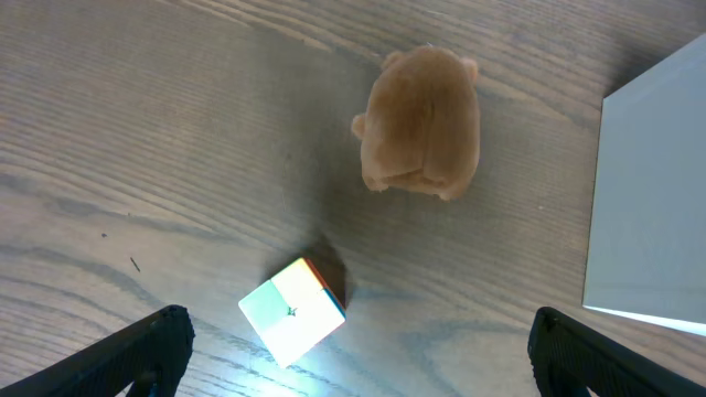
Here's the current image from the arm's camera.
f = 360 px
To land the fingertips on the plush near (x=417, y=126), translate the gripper 3.9 cm right, 1.4 cm up and 15.4 cm forward.
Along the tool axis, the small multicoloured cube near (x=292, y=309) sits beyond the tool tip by 10.0 cm.
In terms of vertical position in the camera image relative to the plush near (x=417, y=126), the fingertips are further down.
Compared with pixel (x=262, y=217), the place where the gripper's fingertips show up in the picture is lower.
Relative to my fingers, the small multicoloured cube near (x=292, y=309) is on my left.
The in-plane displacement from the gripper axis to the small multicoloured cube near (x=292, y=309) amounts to 3.9 cm left and 8.8 cm down.
